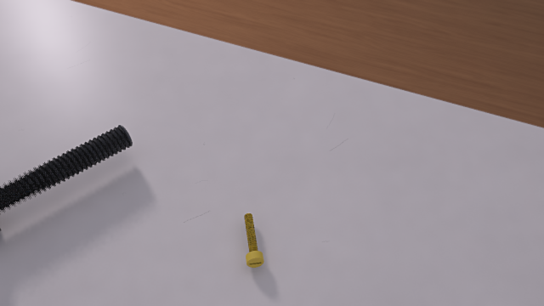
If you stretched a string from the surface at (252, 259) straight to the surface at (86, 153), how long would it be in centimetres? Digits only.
12
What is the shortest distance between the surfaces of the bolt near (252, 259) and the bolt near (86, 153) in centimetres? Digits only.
9
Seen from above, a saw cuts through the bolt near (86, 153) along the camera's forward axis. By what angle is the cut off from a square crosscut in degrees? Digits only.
43
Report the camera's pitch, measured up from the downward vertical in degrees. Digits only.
44
